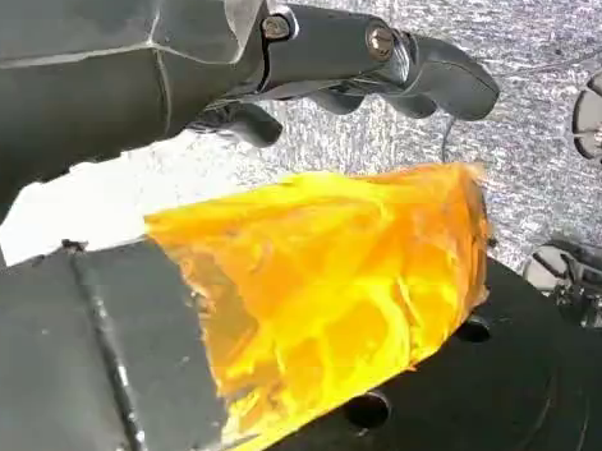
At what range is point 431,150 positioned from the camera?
2.475ft

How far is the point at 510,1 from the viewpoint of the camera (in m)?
0.613

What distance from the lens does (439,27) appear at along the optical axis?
69.2 centimetres

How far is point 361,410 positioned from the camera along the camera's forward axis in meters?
0.107

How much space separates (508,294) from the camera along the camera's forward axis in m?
0.136

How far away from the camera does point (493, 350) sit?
117 millimetres

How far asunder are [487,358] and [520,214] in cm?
61.9

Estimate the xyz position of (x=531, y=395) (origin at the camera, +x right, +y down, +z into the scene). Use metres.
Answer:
(0.048, 0.035, 0.109)

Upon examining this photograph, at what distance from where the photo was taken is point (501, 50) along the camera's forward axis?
638mm

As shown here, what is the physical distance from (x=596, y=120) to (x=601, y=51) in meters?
0.071

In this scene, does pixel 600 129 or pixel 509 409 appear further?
pixel 600 129

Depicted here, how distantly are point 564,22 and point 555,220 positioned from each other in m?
0.228

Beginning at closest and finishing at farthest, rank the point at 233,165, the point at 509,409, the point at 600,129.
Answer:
the point at 509,409, the point at 600,129, the point at 233,165

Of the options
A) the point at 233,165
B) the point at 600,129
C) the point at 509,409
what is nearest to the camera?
the point at 509,409

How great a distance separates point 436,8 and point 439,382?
2.193 feet

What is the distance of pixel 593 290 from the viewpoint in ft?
2.013

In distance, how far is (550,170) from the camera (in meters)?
0.638

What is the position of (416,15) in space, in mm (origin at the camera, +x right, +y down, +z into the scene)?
(151, -272, 710)

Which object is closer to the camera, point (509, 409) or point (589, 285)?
point (509, 409)

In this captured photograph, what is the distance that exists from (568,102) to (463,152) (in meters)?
0.154

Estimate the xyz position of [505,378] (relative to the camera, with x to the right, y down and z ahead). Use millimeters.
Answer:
(43, 32, 111)
